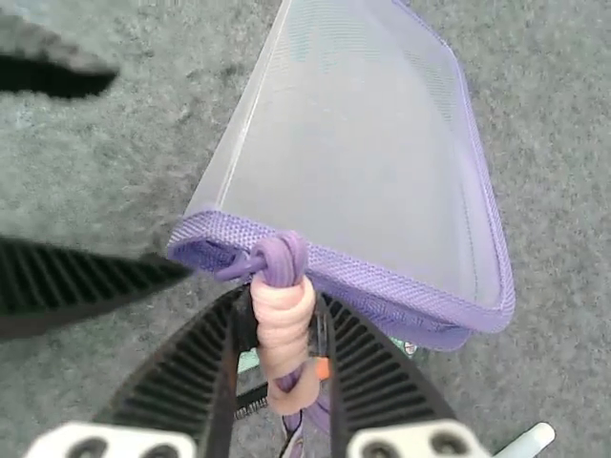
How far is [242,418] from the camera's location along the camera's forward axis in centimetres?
23.0

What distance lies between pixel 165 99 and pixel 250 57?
0.058 meters

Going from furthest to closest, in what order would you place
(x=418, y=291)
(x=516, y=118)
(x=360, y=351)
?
1. (x=516, y=118)
2. (x=418, y=291)
3. (x=360, y=351)

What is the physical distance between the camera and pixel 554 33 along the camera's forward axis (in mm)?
321

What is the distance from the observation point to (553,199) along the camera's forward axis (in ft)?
0.973

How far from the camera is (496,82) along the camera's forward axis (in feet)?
0.991

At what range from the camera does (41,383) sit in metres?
0.212

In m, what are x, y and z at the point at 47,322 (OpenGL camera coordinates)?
(-0.058, -0.020, -0.093)

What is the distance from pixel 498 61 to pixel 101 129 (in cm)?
26.4

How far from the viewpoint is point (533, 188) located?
11.60 inches

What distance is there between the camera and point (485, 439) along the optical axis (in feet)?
0.845

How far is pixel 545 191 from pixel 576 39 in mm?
127

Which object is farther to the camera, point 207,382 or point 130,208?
point 130,208

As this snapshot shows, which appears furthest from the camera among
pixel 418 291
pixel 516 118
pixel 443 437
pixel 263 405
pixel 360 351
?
pixel 516 118

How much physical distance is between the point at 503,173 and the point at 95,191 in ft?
0.828

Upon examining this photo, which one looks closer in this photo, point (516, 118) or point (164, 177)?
point (164, 177)

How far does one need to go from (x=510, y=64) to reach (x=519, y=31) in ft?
0.098

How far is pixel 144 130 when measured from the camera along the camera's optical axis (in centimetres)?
24.2

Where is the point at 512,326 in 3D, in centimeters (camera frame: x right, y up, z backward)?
(12.5, -6.2, -27.4)

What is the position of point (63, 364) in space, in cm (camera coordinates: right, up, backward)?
(-12.5, -6.7, -21.5)

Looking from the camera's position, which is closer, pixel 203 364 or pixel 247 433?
pixel 203 364

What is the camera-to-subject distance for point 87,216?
0.750ft
